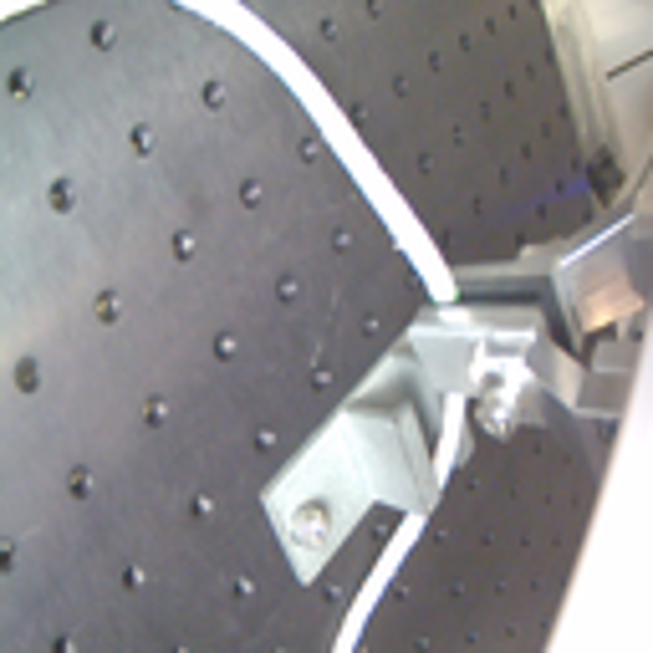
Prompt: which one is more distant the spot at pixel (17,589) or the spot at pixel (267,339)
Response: the spot at pixel (267,339)

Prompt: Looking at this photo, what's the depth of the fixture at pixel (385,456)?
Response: about 16.7 centimetres

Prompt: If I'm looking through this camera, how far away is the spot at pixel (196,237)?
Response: about 14.5 centimetres

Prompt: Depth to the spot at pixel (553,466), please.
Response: about 26.1 centimetres

